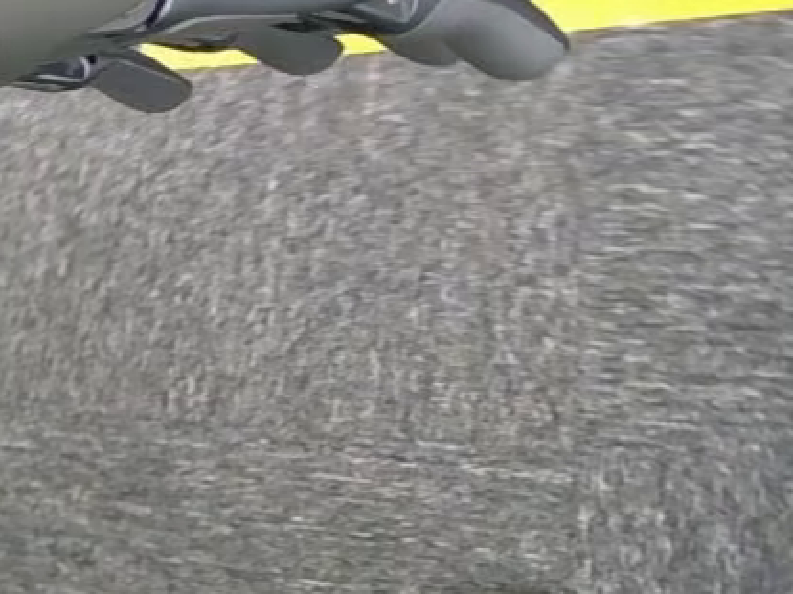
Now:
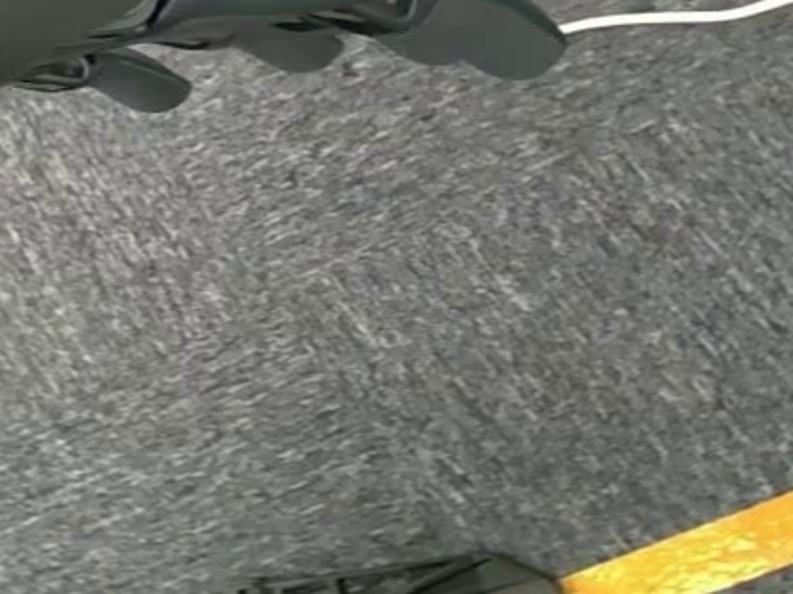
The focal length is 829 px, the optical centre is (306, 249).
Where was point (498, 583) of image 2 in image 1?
out of view
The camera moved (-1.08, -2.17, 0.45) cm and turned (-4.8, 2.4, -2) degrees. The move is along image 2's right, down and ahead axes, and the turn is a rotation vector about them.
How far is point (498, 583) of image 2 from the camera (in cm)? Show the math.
Same point in image 1: out of view, so can't triangulate
Depth by eye ≈ 46.8 cm
